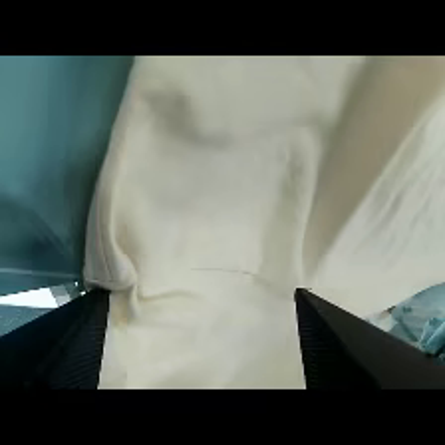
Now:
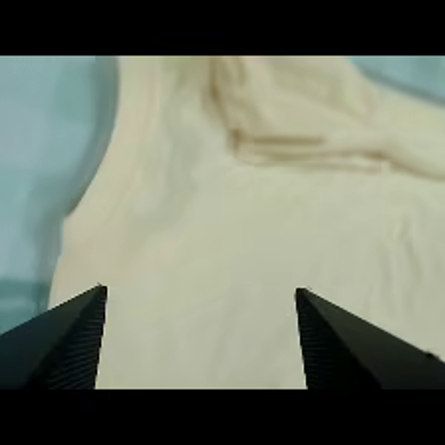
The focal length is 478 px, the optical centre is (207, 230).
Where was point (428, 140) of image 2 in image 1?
out of view
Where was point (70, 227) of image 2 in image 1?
out of view
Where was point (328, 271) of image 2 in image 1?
out of view
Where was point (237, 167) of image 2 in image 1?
out of view
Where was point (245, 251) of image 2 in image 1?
out of view
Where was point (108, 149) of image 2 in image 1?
out of view
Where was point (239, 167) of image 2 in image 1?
out of view
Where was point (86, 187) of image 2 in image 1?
out of view
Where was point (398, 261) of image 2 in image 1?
out of view
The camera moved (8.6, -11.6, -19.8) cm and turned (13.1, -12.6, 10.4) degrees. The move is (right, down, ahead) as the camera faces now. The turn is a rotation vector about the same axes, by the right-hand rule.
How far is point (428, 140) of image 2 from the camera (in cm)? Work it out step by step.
Match in image 1: out of view, so can't triangulate
Depth by eye: about 49.0 cm
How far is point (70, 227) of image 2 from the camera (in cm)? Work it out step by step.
Match in image 1: out of view, so can't triangulate
Depth by eye: about 30.8 cm
